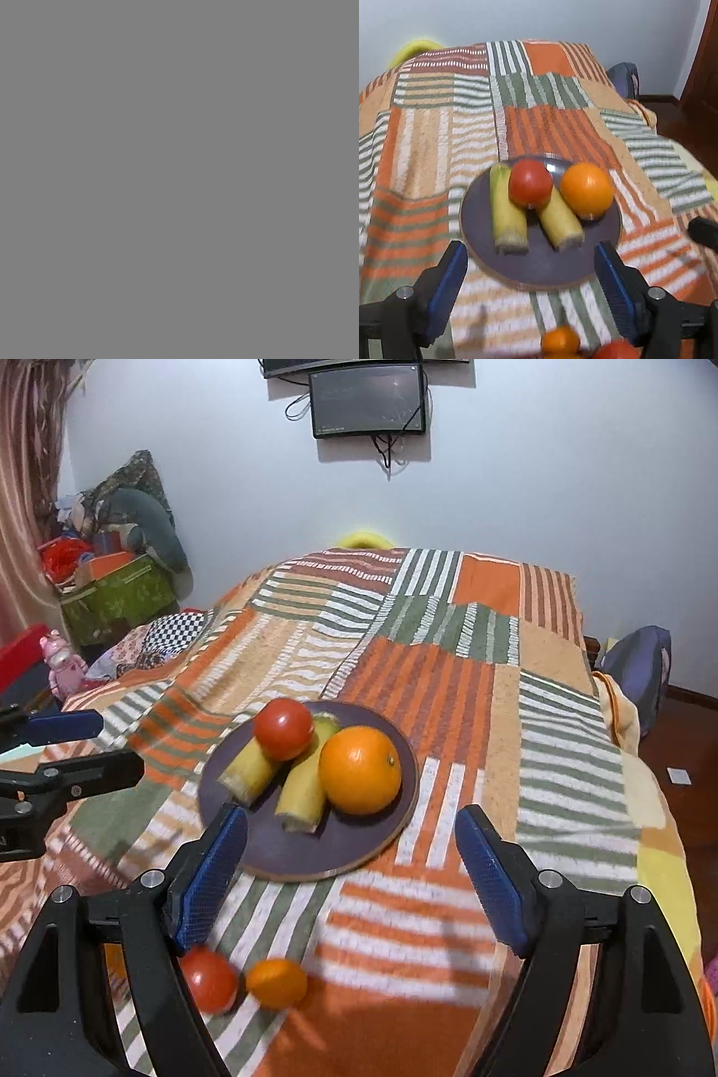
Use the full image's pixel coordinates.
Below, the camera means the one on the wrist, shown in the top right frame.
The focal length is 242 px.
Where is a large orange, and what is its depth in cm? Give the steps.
Pixel: (586, 190)
Edge pixels: (569, 166), (605, 211)
Size in pixels = sqrt((605 - 569)^2 + (211 - 166)^2) = 58 px
Real size ≈ 6.7 cm
Depth = focal length * real size / size in pixels = 242 * 6.7 / 58 = 28.0 cm
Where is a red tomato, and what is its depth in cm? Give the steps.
Pixel: (530, 183)
Edge pixels: (526, 209), (535, 159)
Size in pixels = sqrt((535 - 526)^2 + (209 - 159)^2) = 51 px
Real size ≈ 5.3 cm
Depth = focal length * real size / size in pixels = 242 * 5.3 / 51 = 25.1 cm
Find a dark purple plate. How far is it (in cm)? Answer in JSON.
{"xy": [543, 271], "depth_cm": 24.2}
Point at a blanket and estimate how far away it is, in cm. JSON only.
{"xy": [437, 149], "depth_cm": 37.3}
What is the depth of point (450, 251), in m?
0.102
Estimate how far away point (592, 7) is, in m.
1.147
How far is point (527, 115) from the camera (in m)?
0.435
